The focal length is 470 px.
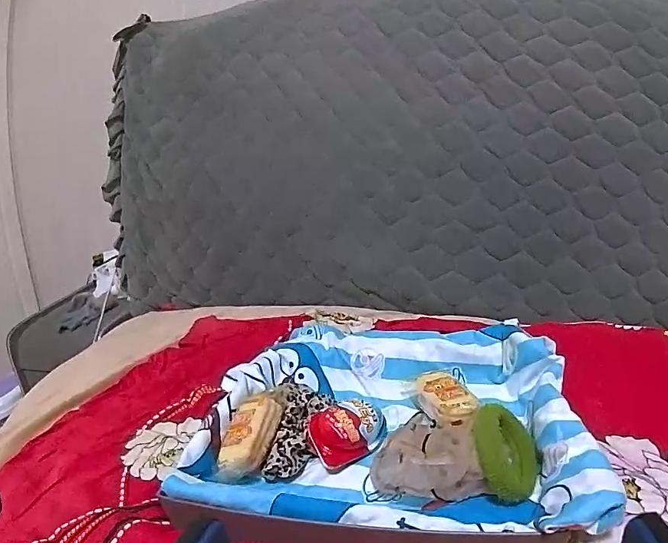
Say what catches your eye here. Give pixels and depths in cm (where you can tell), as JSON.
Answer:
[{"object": "grey quilted headboard", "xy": [550, 153], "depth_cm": 61.3}, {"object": "green ring", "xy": [504, 441]}, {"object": "grey tray", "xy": [358, 541], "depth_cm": 26.3}]

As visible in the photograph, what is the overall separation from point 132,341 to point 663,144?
85.6cm

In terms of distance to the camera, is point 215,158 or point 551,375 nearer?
point 551,375

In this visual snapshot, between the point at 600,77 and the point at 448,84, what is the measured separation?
22.4 cm

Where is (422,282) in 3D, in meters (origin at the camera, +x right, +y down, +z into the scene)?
(0.133, 0.016, 0.704)

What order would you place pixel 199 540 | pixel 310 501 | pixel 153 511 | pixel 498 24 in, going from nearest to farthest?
pixel 199 540 → pixel 310 501 → pixel 153 511 → pixel 498 24

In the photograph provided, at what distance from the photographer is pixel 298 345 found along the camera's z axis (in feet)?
1.668

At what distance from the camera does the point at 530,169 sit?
24.65 inches

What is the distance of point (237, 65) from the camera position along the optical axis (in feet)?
2.545

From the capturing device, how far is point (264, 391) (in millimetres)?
418

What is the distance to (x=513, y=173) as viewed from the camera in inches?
25.07

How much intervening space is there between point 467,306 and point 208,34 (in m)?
0.688

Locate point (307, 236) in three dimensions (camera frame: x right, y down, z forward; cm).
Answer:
(-4.3, -5.6, 76.4)

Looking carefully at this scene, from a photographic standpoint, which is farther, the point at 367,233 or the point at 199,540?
the point at 367,233

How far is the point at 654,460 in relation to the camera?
0.958ft

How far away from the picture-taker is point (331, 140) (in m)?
0.731

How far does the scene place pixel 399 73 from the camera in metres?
0.682

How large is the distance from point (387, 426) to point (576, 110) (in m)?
0.515
